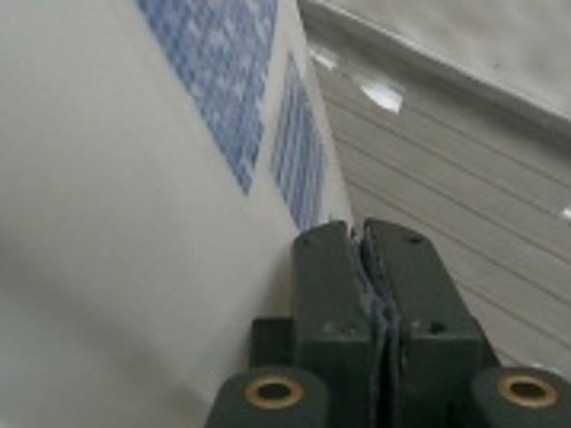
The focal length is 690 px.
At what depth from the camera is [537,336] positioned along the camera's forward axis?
0.535 ft

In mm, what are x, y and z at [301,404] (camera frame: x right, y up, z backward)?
(2, -20, -71)

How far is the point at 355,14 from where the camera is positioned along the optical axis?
0.214m

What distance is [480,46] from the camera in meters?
0.193

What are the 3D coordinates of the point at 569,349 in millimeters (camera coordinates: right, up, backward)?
(67, -32, -161)

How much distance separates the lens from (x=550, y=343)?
0.532 ft

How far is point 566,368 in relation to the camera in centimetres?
15.9

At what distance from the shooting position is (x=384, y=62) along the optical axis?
20.7cm

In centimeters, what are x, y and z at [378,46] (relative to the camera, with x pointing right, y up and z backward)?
(2.8, 5.0, -21.0)

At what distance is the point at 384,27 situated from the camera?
0.691 feet

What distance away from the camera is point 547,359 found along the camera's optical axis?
0.160 metres

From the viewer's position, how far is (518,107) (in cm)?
19.5
